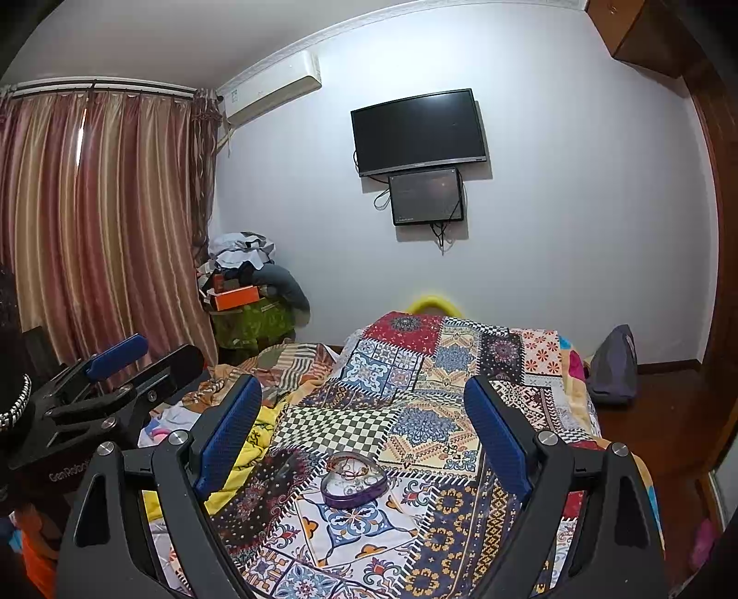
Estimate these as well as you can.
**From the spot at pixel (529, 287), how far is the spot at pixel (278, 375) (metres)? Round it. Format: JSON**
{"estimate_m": 1.4}

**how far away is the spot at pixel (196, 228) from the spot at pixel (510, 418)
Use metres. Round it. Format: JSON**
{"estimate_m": 2.4}

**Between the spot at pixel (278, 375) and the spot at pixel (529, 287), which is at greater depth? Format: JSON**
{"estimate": "spot at pixel (529, 287)"}

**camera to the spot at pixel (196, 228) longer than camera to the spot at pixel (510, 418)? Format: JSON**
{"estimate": true}

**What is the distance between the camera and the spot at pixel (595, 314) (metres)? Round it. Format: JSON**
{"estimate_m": 1.2}

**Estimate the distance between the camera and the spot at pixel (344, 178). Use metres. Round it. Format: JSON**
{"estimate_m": 1.7}

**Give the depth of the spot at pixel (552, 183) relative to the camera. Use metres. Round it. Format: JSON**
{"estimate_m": 1.2}

